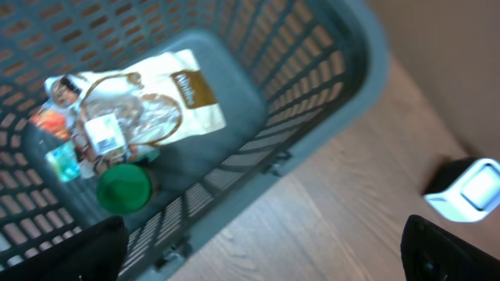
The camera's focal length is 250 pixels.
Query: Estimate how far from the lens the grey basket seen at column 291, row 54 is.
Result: Around 33.6 cm
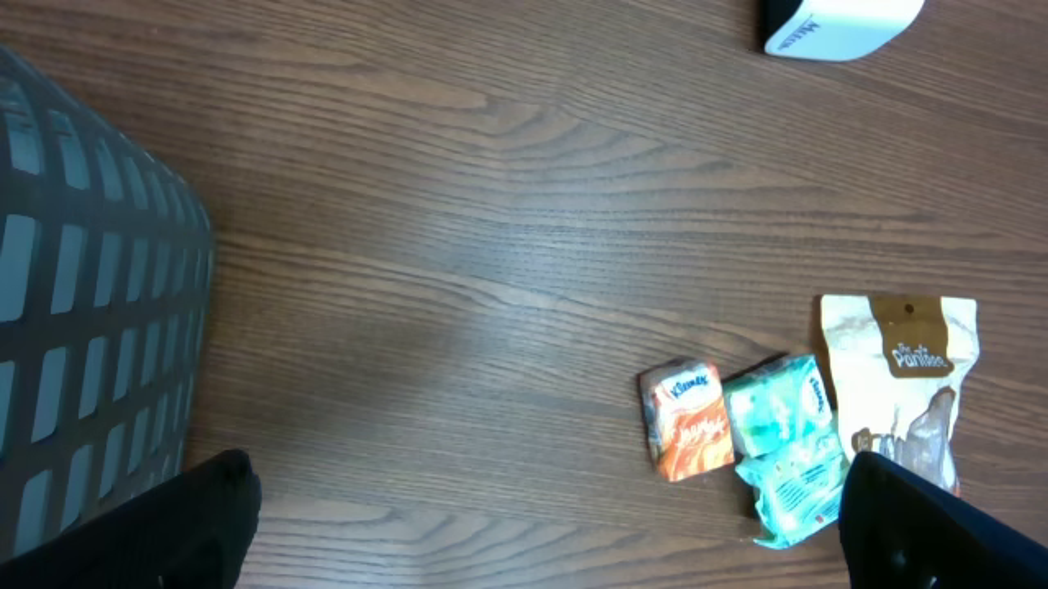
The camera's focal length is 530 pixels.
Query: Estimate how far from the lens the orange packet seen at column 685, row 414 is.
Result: Around 36.1 cm
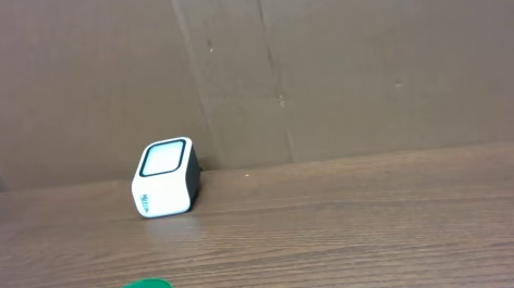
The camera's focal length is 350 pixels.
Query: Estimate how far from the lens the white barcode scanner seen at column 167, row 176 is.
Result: Around 55.2 cm
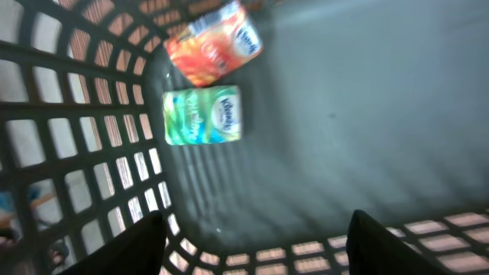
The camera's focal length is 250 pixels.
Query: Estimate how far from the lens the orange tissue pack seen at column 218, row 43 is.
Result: Around 20.7 cm
